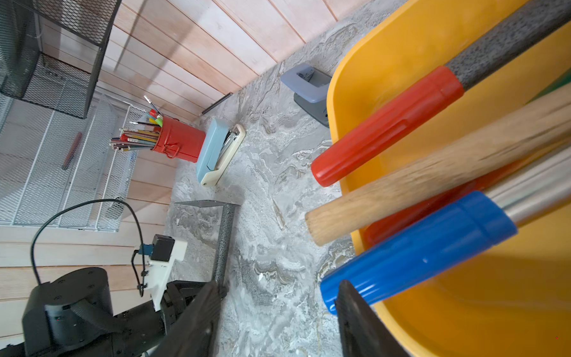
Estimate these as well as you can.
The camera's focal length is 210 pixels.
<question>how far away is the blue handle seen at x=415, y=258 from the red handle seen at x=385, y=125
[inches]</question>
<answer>3.2 in</answer>
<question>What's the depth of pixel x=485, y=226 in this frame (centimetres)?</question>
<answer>10.9 cm</answer>
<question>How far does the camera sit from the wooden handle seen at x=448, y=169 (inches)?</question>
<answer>4.9 in</answer>
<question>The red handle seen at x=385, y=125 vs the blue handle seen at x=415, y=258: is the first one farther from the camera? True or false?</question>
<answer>true</answer>
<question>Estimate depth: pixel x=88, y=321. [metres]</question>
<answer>0.231 m</answer>
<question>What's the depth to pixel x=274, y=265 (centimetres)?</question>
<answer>32.4 cm</answer>
